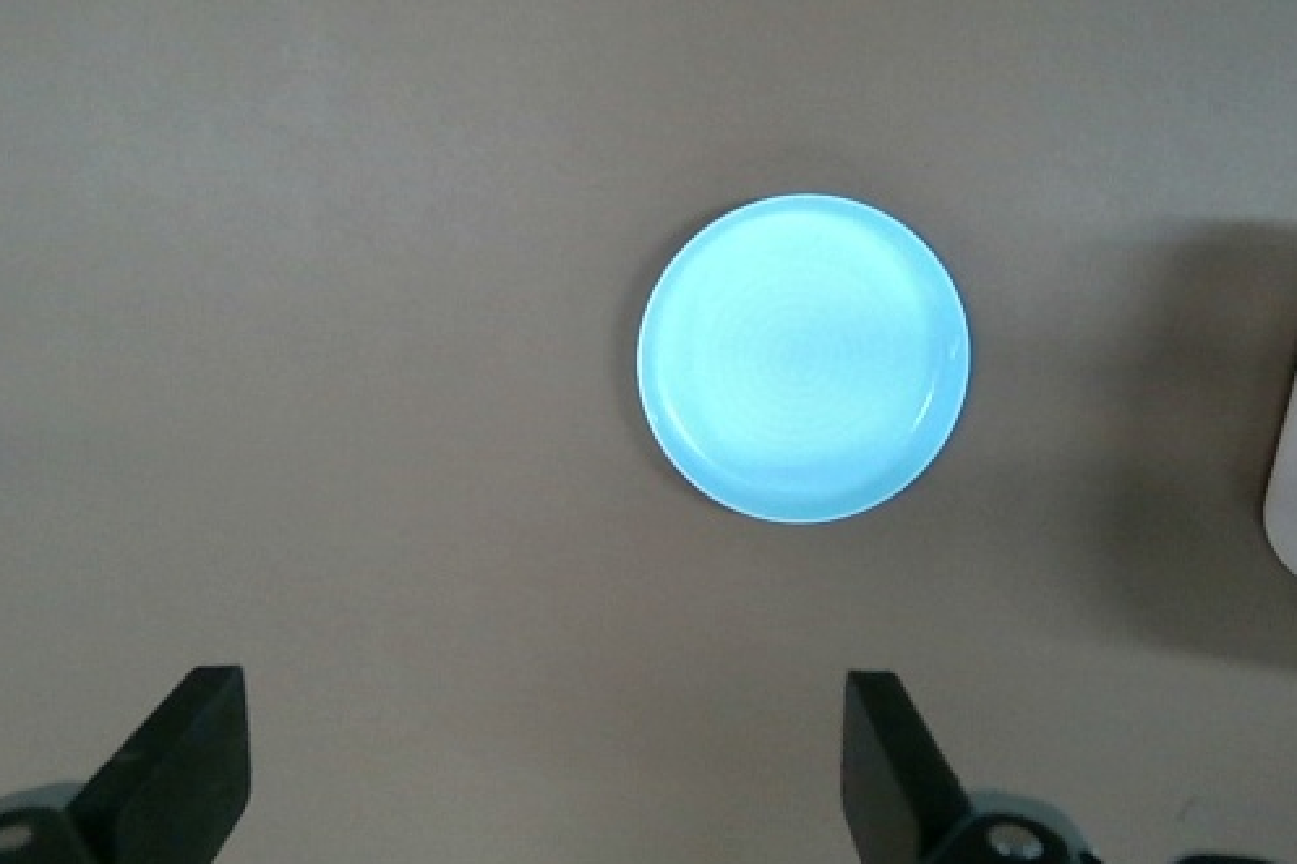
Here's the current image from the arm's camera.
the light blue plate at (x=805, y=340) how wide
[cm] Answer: 18.5
